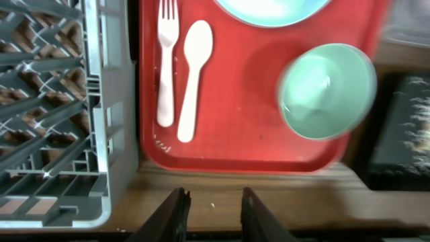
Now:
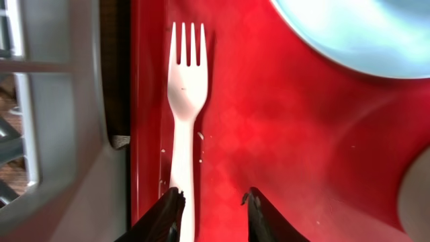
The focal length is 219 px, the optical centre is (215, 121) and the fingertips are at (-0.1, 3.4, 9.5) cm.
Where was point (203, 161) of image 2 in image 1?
[177, 73]
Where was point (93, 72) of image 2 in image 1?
[124, 13]
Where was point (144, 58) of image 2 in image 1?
[146, 14]
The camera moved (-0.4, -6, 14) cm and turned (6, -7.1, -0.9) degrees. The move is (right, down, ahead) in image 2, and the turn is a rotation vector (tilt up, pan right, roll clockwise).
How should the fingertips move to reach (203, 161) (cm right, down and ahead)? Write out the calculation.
Match in image 1: (177, 73)
Lens distortion: small
Without the rotation = (177, 73) rotated by (-6, 7.1, 0.9) degrees = (205, 97)
Disparity in y = 97 - 161 = -64 px
Pixels from centre = 97 - 121 = -24 px
Depth = (focal length * move down - pixels from centre * move ahead) / disparity = (219 * (-6) - (-24) * 14) / (-64) = (-1314 - (-336)) / (-64) = -978 / (-64) = 15.3 cm
Right of the camera = (x - centre x) * depth / focal length = (203 - 215) * 15.3 / 219 = -0.8 cm
Down from the camera = (y - centre y) * depth / focal length = (161 - 121) * 15.3 / 219 = 2.8 cm
From the fingertips = (right, down, depth) - fingertips = (-0.8, 2.8, 15.3) - (-0.1, 3.4, 9.5) = (-0.7, -0.6, 5.8) cm
Would the fingertips close on that exact spot? no
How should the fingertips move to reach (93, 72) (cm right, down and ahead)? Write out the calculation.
Match in image 1: (124, 13)
Lens distortion: small
Without the rotation = (124, 13) rotated by (-6, 7.1, 0.9) degrees = (159, 43)
Disparity in x = 159 - 93 = 66 px
Pixels from centre = 159 - 215 = -56 px
Depth = (focal length * move right - pixels from centre * move ahead) / disparity = (219 * (-0.4) - (-56) * 14) / 66 = (-87.6 - (-784)) / 66 = 696.4 / 66 = 10.6 cm
Right of the camera = (x - centre x) * depth / focal length = (93 - 215) * 10.6 / 219 = -5.9 cm
Down from the camera = (y - centre y) * depth / focal length = (72 - 121) * 10.6 / 219 = -2.4 cm
From the fingertips = (right, down, depth) - fingertips = (-5.9, -2.4, 10.6) - (-0.1, 3.4, 9.5) = (-5.8, -5.8, 1.1) cm
Would the fingertips close on that exact spot? no
